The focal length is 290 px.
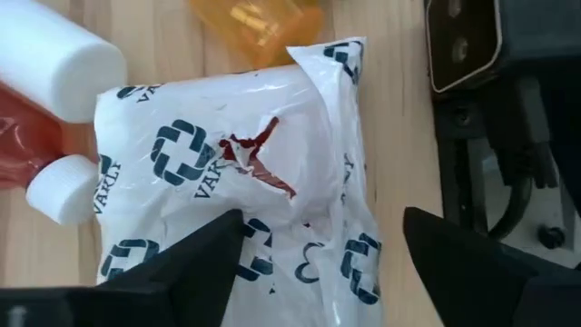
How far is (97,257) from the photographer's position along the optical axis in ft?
0.475

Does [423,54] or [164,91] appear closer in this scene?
[164,91]

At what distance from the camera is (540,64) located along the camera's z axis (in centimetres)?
8.5

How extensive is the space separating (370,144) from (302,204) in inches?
2.38

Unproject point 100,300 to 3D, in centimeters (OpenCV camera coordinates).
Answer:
(-2.6, 1.8, 4.0)

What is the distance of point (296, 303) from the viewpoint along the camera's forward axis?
90mm

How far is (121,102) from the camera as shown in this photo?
9.9cm

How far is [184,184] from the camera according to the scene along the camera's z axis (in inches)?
3.60

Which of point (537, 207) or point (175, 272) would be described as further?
point (537, 207)

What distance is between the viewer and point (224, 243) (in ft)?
0.283

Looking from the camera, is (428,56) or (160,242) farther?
(428,56)

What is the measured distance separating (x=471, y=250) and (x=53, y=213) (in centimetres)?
14.8

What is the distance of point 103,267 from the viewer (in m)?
0.101

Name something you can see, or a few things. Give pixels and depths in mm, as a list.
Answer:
- white bottle [54,50]: 105 mm
- orange vial [259,22]: 110 mm
- white packet [263,173]: 87 mm
- red tube [22,136]: 122 mm

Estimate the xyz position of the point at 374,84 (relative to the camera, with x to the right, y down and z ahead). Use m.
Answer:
(0.037, -0.037, 0.133)

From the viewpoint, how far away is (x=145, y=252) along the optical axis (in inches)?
3.83

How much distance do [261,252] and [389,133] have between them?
0.079 metres

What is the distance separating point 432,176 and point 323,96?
0.243ft
